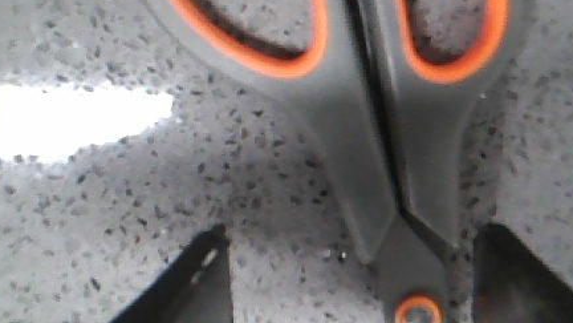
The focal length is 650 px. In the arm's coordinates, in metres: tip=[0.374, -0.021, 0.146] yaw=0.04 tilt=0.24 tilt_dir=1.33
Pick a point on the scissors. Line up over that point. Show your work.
Scissors: pixel (382, 110)
Going straight down, the gripper lands at: (347, 224)
Offset right in the image ≈ 0.009 m
Offset up in the image ≈ 0.025 m
Image right, in the arm's axes = (cos(yaw), sin(yaw)) = (cos(0.04), sin(0.04)) = (0.999, 0.040)
Image up, in the arm's axes = (-sin(yaw), cos(yaw)) = (-0.040, 0.999)
Move = offset right × image right + offset up × image up = 0.009 × (0.999, 0.040) + 0.025 × (-0.040, 0.999) = (0.008, 0.025) m
New position = tip + move = (0.374, -0.021) + (0.008, 0.025) = (0.382, 0.004) m
Length of the move = √(0.008² + 0.025²) = 0.026 m
Already lined up (within 0.02 m)? 0.026 ≥ 0.02, so no
